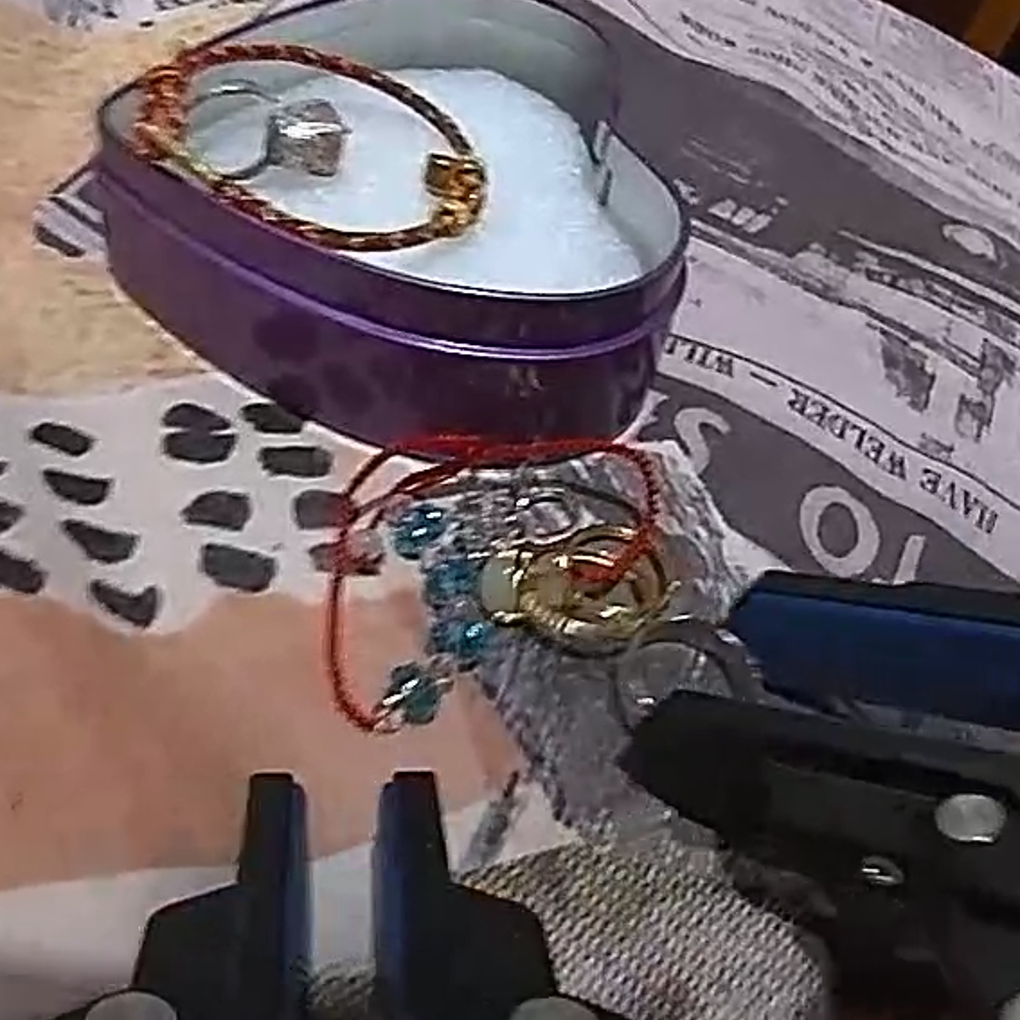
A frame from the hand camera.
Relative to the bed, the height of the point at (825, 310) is 0 centimeters.
